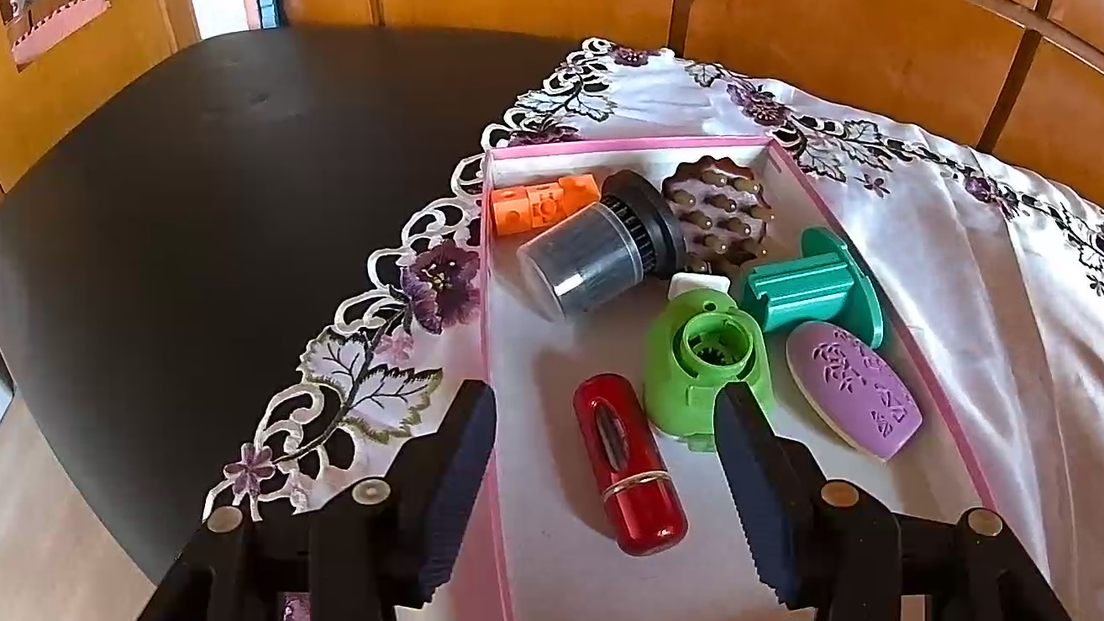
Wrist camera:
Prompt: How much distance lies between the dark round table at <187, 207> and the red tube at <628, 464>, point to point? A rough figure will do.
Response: 37 cm.

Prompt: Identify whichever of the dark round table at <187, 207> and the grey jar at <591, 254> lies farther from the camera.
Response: The dark round table.

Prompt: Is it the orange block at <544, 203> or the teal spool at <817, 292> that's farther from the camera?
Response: The orange block.

